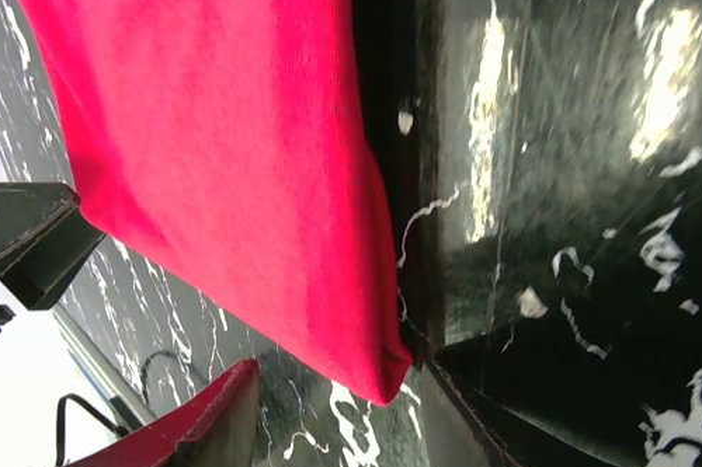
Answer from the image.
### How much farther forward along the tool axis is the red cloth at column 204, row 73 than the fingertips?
68 millimetres.

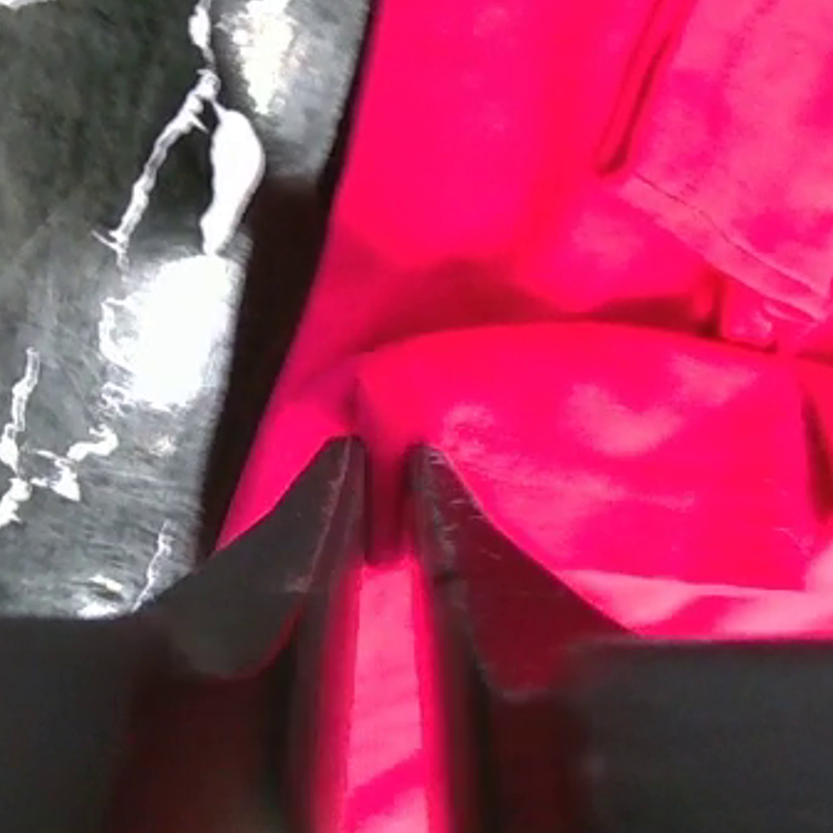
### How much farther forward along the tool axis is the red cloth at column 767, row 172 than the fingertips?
60 millimetres.

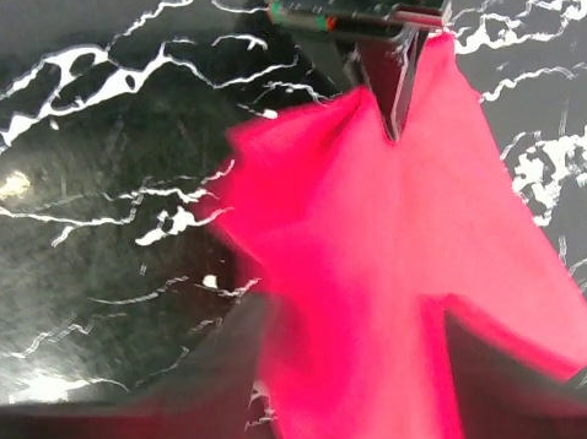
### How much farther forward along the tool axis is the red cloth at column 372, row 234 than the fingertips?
77 millimetres.

